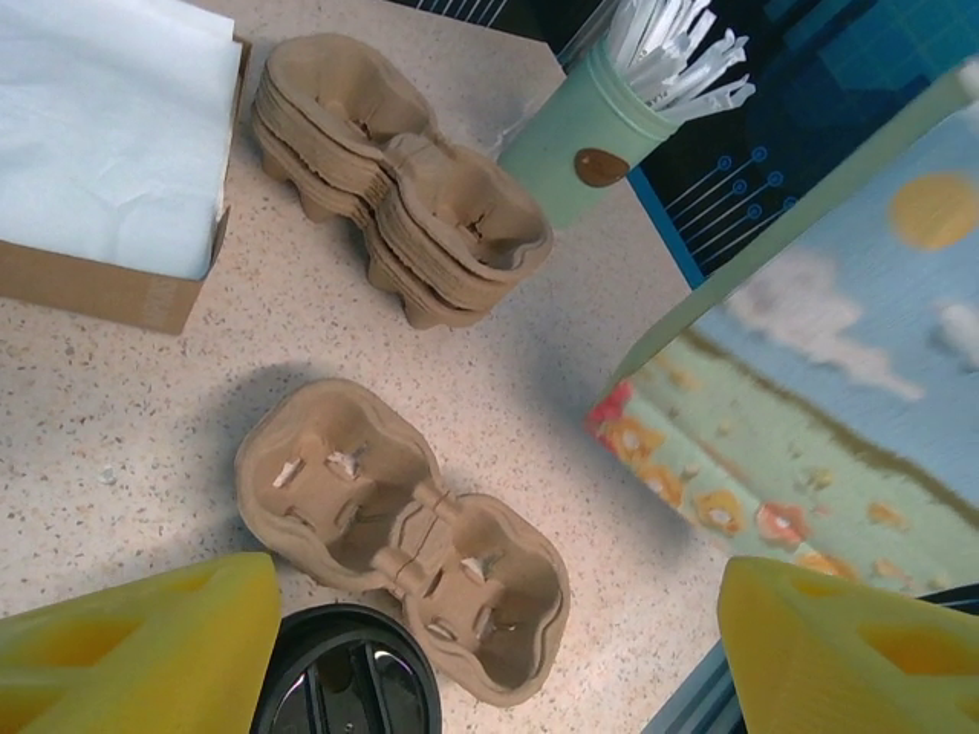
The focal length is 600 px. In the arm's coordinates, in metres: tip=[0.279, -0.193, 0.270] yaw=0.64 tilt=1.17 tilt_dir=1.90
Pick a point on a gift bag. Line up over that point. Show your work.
Gift bag: at (826, 383)
Where the gripper would land: (171, 695)
Offset right in the picture ≈ 0.237 m
Offset up in the picture ≈ 0.145 m
Picture right, in the arm's axes = (cos(yaw), sin(yaw)) = (cos(0.64), sin(0.64)) = (0.802, 0.597)
Picture up, in the arm's axes = (-sin(yaw), cos(yaw)) = (-0.597, 0.802)
Move = offset right × picture right + offset up × picture up = 0.237 × (0.802, 0.597) + 0.145 × (-0.597, 0.802) = (0.104, 0.258) m
New position = tip + move = (0.279, -0.193) + (0.104, 0.258) = (0.383, 0.065) m
Length of the move = √(0.104² + 0.258²) = 0.278 m
Lined up before moving (within 0.02 m)? 0.278 ≥ 0.02, so no
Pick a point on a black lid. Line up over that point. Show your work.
Black lid: at (344, 676)
Where the gripper would land: (171, 695)
Offset right in the picture ≈ 0.042 m
Offset up in the picture ≈ 0.003 m
Picture right, in the arm's axes = (cos(yaw), sin(yaw)) = (cos(0.64), sin(0.64)) = (0.802, 0.597)
Picture up, in the arm's axes = (-sin(yaw), cos(yaw)) = (-0.597, 0.802)
Move = offset right × picture right + offset up × picture up = 0.042 × (0.802, 0.597) + 0.003 × (-0.597, 0.802) = (0.032, 0.027) m
New position = tip + move = (0.279, -0.193) + (0.032, 0.027) = (0.311, -0.166) m
Length of the move = √(0.032² + 0.027²) = 0.042 m
Lined up before moving (within 0.02 m)? 0.042 ≥ 0.02, so no
